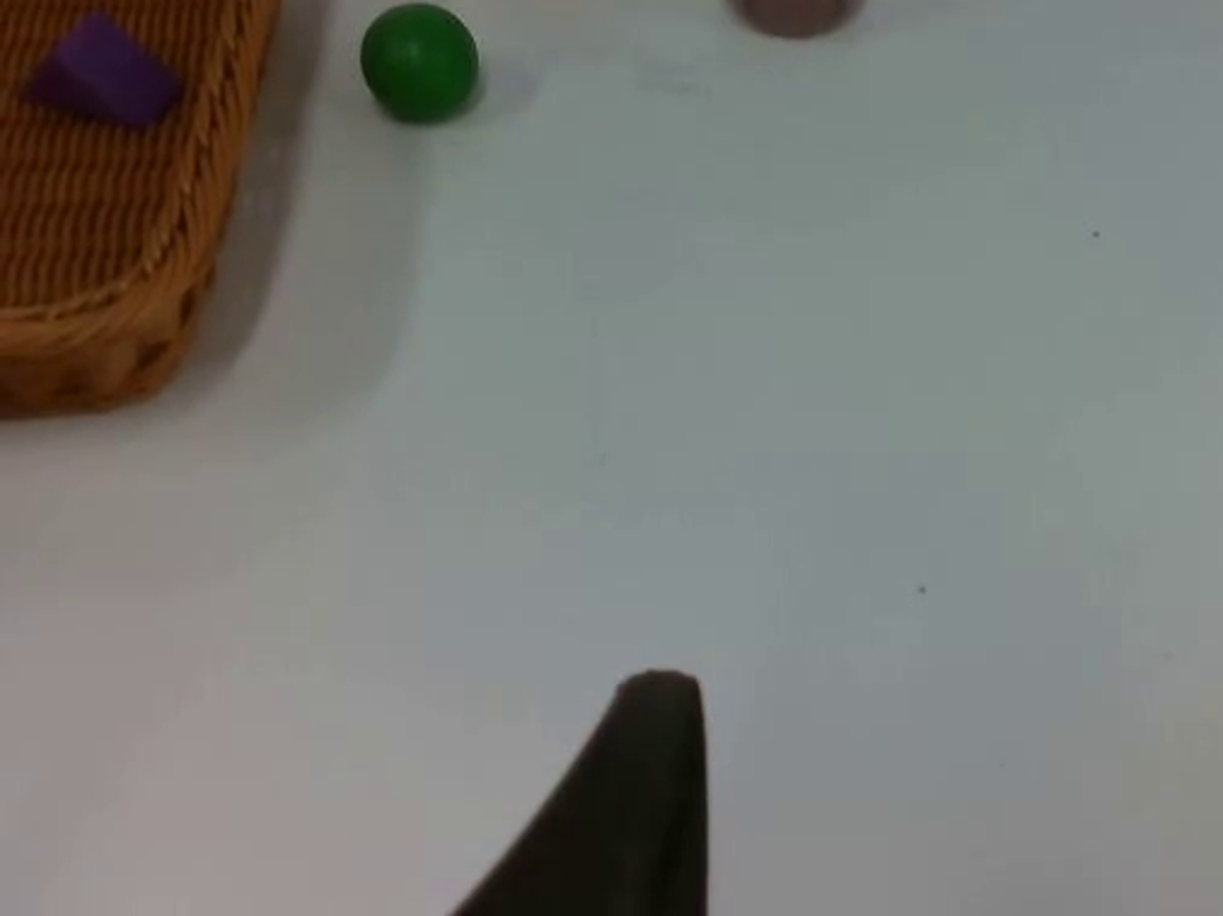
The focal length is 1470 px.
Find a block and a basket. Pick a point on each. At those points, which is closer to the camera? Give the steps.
Block: at (102, 71), depth ≈ 55.5 cm
Basket: at (97, 351), depth ≈ 45.2 cm
Depths: 45.2 < 55.5
Closer to the camera: basket
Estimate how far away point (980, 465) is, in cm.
47.4
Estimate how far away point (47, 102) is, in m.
0.572
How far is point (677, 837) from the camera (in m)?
0.091
